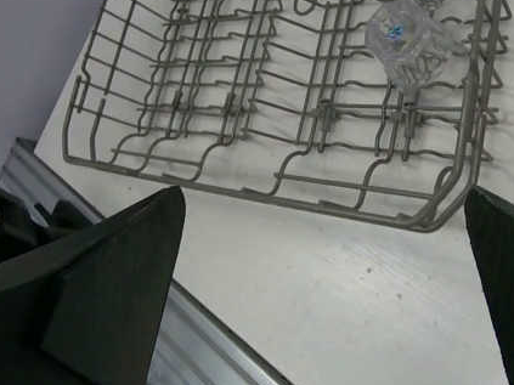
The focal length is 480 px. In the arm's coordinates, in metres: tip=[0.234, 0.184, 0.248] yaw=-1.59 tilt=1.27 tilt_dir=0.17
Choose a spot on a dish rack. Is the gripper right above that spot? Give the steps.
Dish rack: pixel (227, 80)
Going straight down, the gripper lands at: (501, 243)
Error right in the picture ≈ -0.269 m
Error up in the picture ≈ 0.190 m
Picture right, in the arm's axes = (cos(yaw), sin(yaw)) = (cos(-1.59), sin(-1.59)) = (-0.019, -1.000)
Picture up, in the arm's axes = (-sin(yaw), cos(yaw)) = (1.000, -0.019)
Move = error right · picture right + error up · picture up = -0.269 · (-0.019, -1.000) + 0.190 · (1.000, -0.019) = (0.195, 0.265) m
New position = tip + move = (0.234, 0.184) + (0.195, 0.265) = (0.429, 0.449) m
Distance to move = √(0.195² + 0.265²) = 0.329 m
Lined up (within 0.02 m)? 0.329 ≥ 0.02, so no
